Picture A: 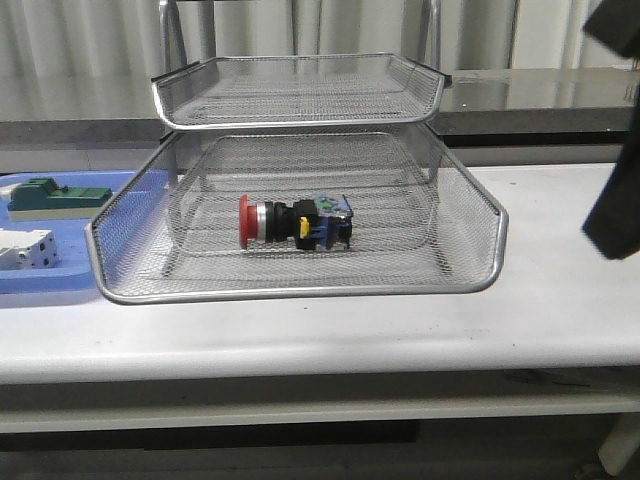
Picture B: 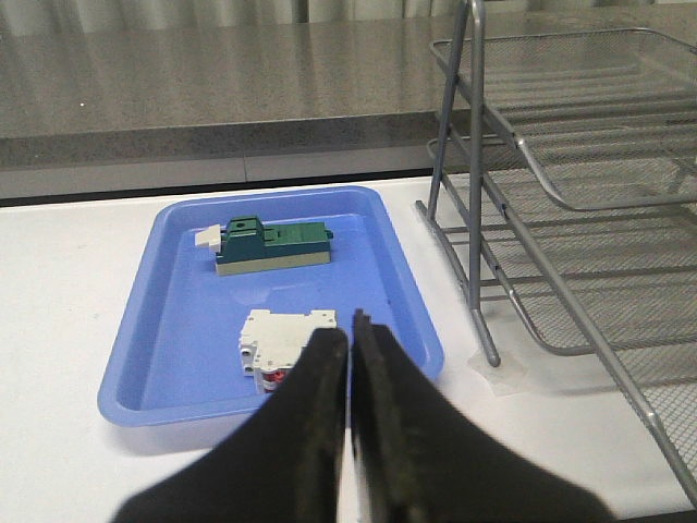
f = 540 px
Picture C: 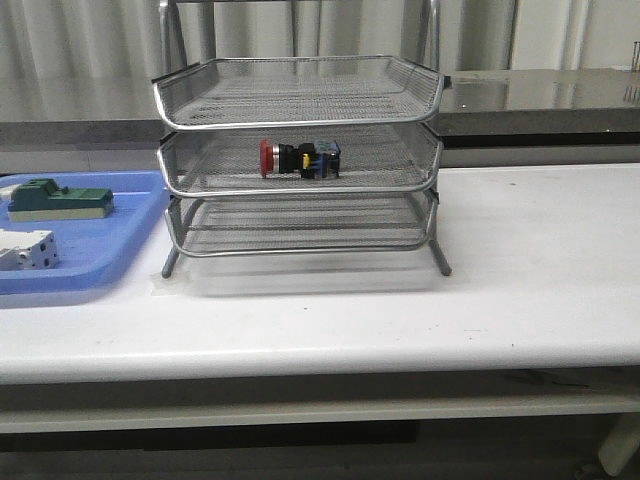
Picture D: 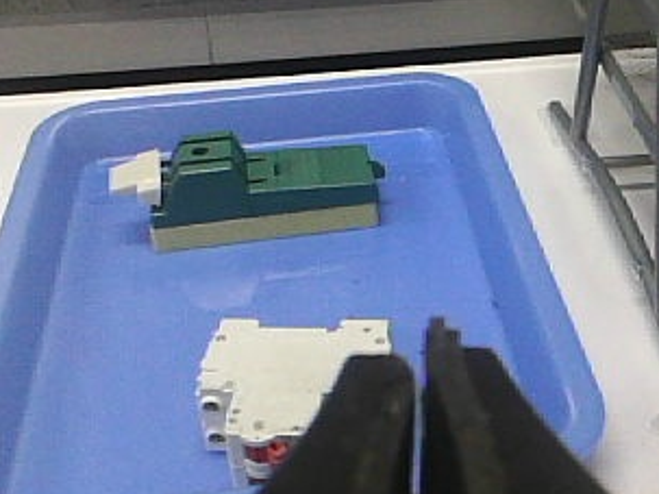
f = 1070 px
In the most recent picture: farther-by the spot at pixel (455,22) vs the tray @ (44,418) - 23.1 centimetres.
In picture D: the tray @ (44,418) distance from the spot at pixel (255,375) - 10.3 centimetres.
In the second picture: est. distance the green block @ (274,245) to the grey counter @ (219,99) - 29.3 centimetres.
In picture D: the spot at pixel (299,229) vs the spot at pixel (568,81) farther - The spot at pixel (568,81).
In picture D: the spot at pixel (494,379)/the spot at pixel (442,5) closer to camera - The spot at pixel (494,379).
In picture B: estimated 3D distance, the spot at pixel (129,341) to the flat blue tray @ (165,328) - 5.1 centimetres.
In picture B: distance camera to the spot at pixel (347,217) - 64.4 centimetres.
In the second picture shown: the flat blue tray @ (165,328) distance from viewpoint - 49.1 centimetres.
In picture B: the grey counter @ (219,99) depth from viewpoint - 73.6 centimetres.
